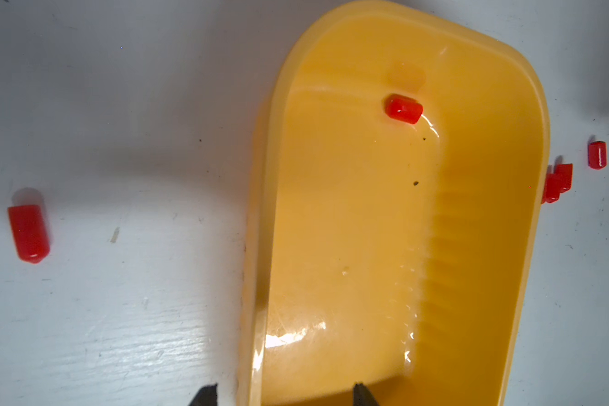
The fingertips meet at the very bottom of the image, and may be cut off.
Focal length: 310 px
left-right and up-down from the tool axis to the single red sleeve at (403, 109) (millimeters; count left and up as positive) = [-74, 61]
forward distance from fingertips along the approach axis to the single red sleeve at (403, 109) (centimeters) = 14
